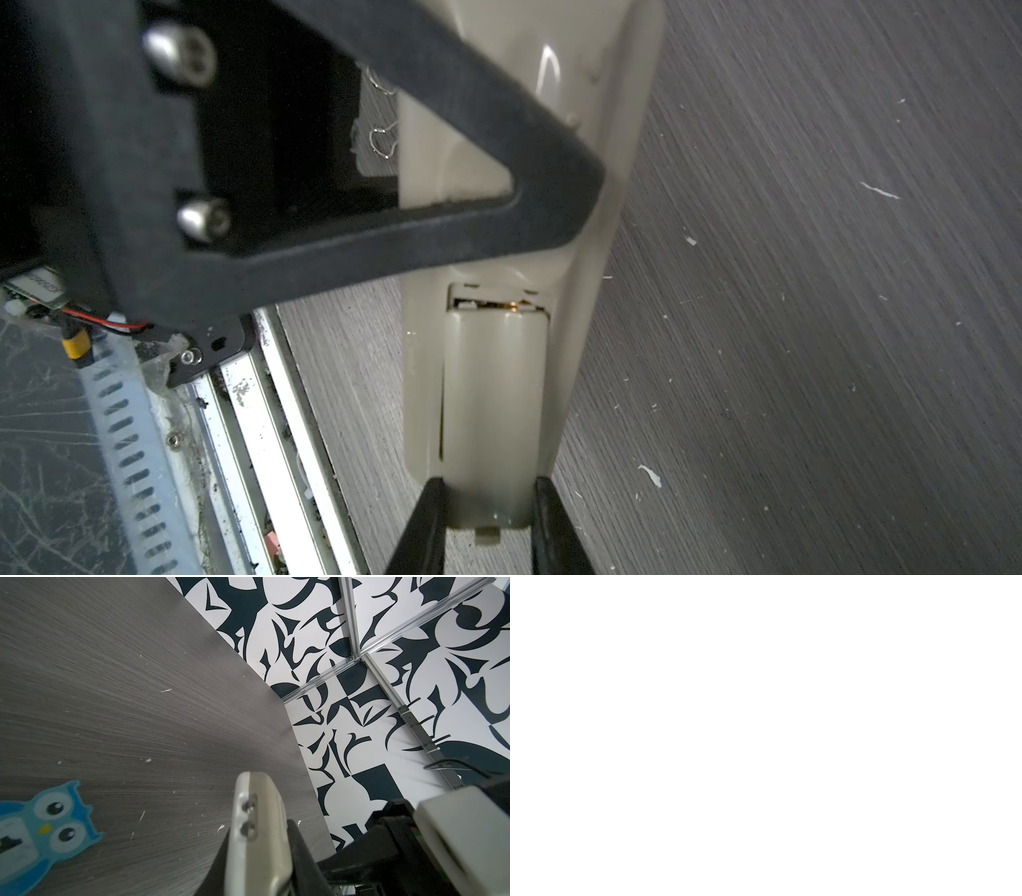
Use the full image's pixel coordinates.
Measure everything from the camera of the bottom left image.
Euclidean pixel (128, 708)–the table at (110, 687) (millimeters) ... 28
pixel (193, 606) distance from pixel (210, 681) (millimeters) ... 266
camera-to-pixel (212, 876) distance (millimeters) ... 66
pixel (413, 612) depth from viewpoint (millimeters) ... 763
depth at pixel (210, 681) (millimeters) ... 411
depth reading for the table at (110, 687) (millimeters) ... 209
